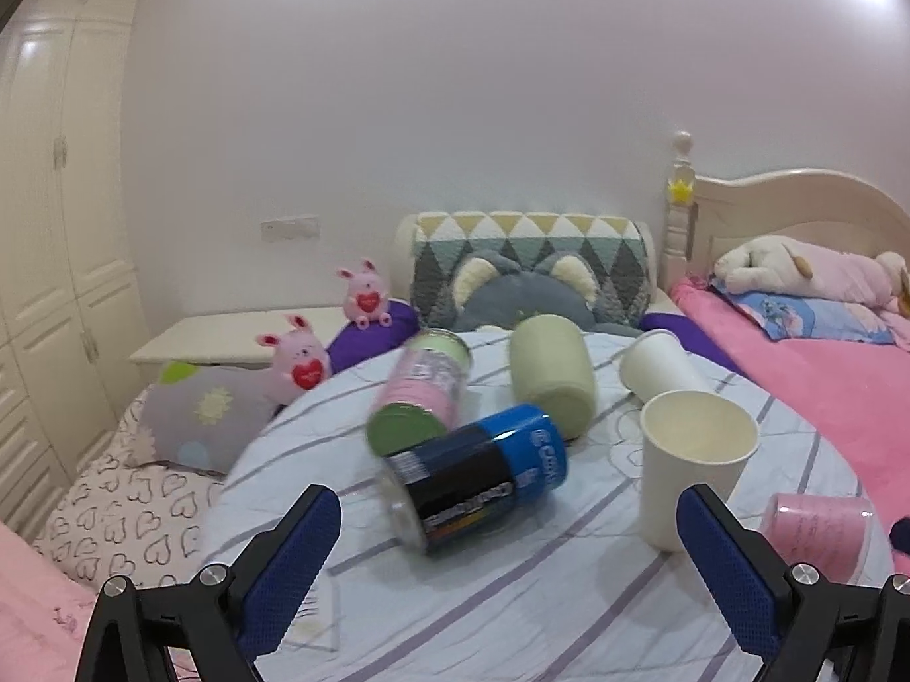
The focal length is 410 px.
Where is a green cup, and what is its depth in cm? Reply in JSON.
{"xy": [553, 375], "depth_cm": 32.3}
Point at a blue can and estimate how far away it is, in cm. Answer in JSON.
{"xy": [454, 483], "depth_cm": 21.8}
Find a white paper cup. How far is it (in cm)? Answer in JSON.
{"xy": [652, 366], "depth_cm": 34.8}
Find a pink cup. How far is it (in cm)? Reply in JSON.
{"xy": [818, 530], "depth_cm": 16.6}
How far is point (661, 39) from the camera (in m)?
0.887
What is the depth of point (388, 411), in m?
0.273
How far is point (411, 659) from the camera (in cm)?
16.5
